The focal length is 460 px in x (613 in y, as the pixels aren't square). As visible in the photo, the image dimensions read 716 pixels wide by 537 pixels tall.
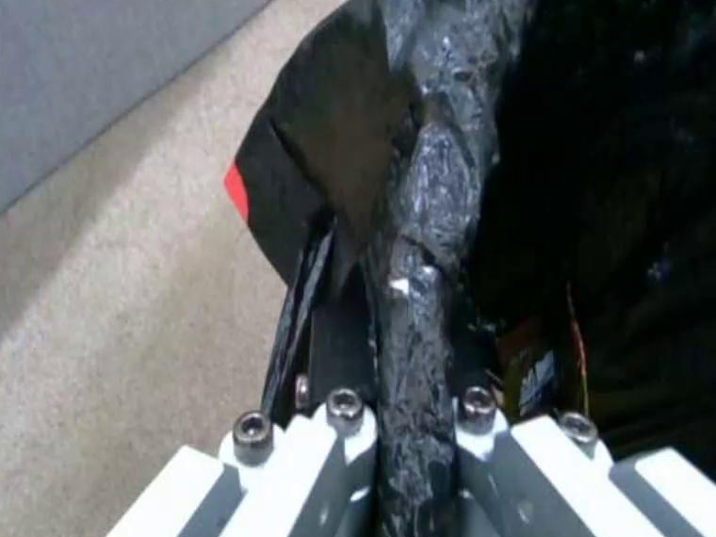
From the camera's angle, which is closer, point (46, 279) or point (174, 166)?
point (46, 279)

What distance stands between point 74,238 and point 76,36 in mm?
156

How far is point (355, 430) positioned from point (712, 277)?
19.5cm

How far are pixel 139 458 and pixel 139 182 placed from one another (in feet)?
0.806

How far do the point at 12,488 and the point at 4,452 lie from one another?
0.027 metres

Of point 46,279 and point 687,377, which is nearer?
point 687,377

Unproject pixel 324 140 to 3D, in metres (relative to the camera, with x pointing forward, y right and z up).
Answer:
(0.143, -0.010, 0.029)

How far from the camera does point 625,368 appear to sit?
0.235m

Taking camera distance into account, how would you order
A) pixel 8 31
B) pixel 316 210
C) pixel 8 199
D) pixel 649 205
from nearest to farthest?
1. pixel 316 210
2. pixel 649 205
3. pixel 8 31
4. pixel 8 199

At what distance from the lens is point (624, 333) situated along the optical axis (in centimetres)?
23.3

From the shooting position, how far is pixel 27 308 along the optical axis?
435 millimetres

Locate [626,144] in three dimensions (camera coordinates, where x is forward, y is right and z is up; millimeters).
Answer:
(201, 114, 39)

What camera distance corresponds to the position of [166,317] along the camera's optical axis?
453mm

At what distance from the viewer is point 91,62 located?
1.593 ft

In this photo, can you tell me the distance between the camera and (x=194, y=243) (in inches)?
19.55

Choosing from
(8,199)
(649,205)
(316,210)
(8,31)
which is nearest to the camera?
(316,210)

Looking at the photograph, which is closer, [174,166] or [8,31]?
[8,31]

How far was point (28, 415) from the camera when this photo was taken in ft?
1.285

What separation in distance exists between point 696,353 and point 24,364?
50.9 centimetres

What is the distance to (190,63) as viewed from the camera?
60.7 centimetres

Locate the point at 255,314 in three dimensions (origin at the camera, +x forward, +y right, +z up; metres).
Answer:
(0.470, -0.106, -0.036)

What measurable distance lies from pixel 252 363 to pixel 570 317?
11.84 inches

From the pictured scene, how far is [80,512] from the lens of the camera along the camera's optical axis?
0.366 meters
